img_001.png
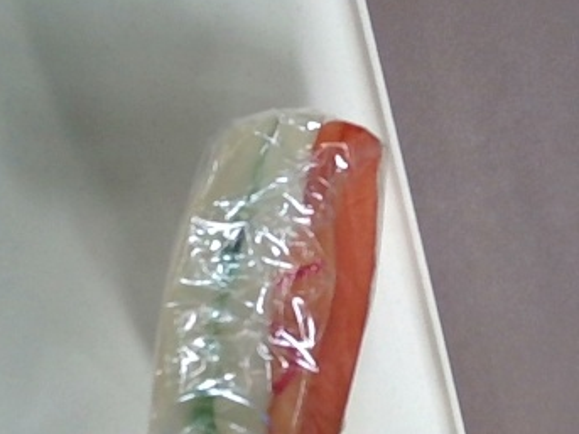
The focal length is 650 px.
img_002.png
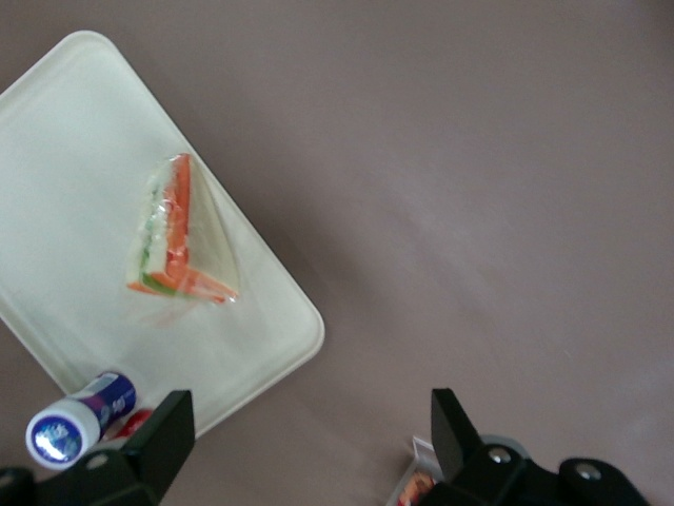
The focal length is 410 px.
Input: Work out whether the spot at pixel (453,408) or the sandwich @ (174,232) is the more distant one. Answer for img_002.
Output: The sandwich @ (174,232) is further.
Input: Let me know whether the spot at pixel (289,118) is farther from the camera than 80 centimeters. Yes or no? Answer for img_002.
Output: no
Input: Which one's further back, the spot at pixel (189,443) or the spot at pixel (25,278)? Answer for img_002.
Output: I'd go with the spot at pixel (25,278).
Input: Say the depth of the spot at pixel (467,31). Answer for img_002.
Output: 37.2 centimeters or so.
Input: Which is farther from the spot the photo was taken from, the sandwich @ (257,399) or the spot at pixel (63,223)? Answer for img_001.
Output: That's the spot at pixel (63,223).
